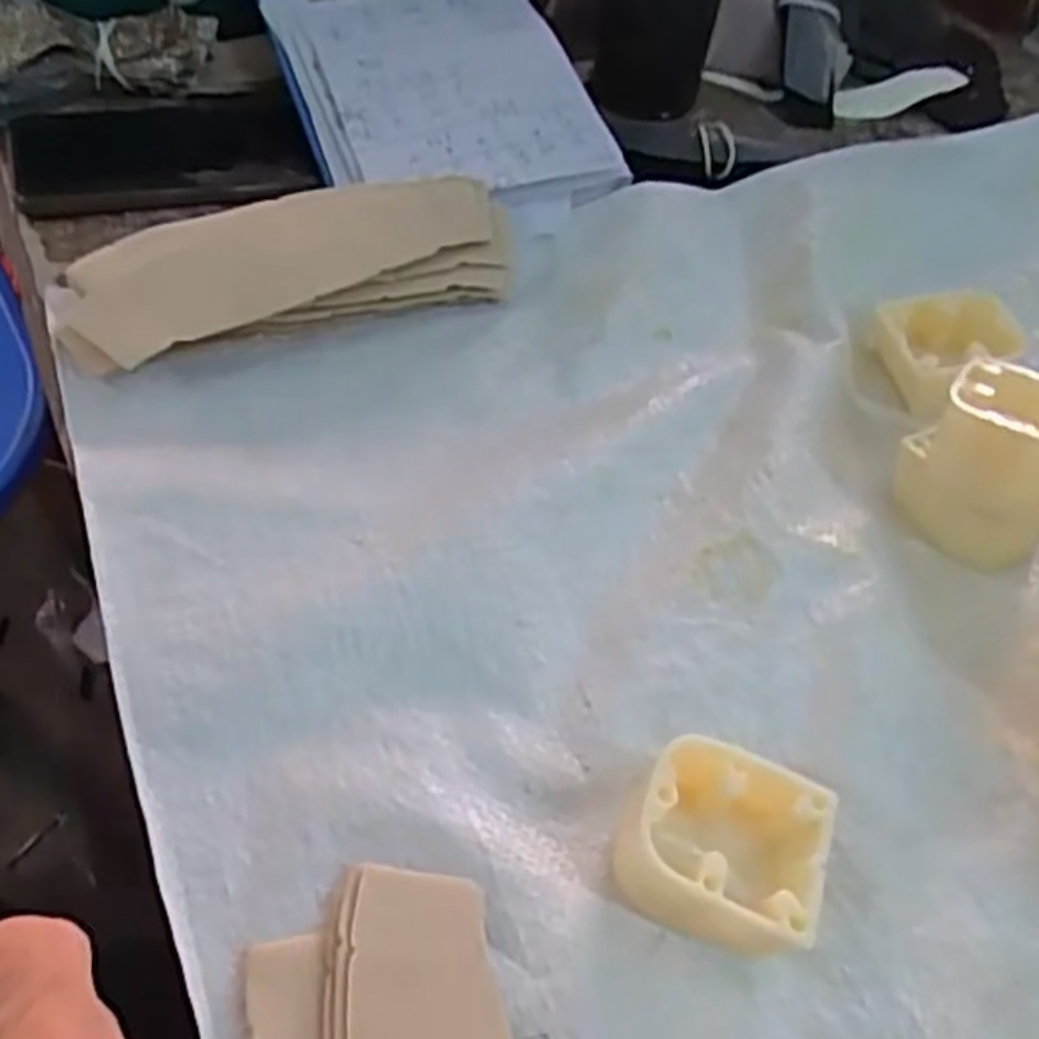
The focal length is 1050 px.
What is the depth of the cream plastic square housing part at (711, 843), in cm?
31.6
